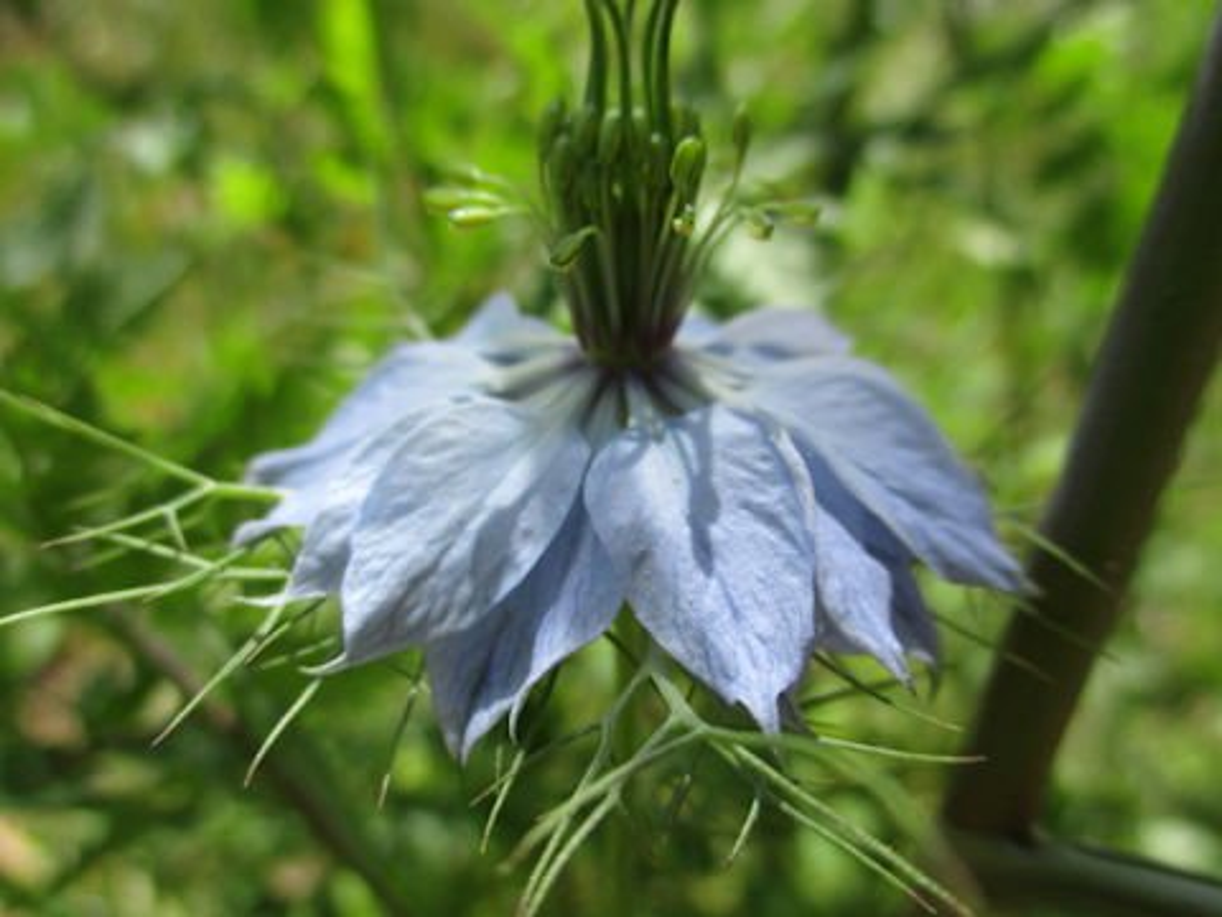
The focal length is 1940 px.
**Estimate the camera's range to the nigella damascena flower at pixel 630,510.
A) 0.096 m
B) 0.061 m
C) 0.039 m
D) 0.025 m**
A)

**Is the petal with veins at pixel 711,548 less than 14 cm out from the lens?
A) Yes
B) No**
A)

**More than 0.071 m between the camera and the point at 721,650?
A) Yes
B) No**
A)

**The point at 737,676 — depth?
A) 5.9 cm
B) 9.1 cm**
B)

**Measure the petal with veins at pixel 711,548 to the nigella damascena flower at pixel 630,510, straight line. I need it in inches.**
0.2 in

